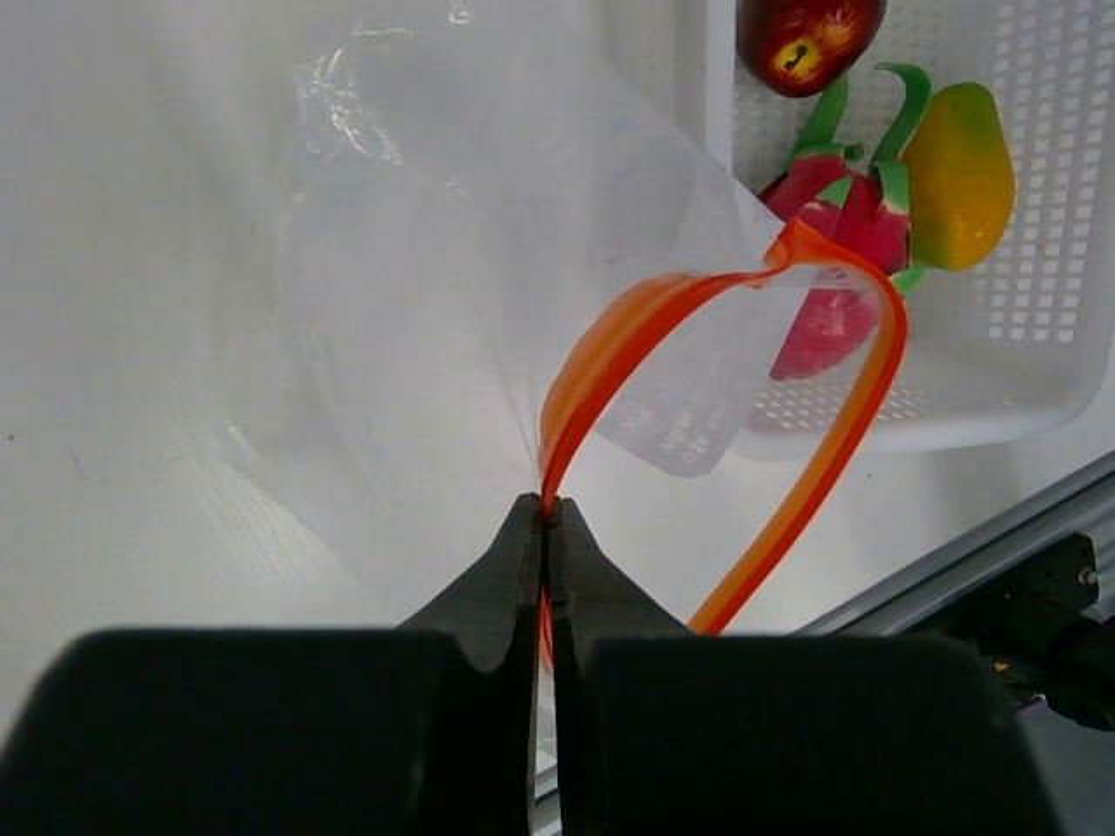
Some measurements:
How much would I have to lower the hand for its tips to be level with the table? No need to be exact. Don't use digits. twenty-six centimetres
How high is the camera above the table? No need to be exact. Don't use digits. forty centimetres
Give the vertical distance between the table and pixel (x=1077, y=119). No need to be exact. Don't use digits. eight centimetres
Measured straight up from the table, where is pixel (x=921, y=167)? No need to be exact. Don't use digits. five centimetres
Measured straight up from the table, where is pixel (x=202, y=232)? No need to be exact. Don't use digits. zero centimetres
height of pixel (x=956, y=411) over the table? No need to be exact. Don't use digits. nine centimetres
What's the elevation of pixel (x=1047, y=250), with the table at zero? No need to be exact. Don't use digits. seven centimetres
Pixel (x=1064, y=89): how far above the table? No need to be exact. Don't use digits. seven centimetres
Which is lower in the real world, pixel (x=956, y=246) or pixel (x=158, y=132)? pixel (x=158, y=132)
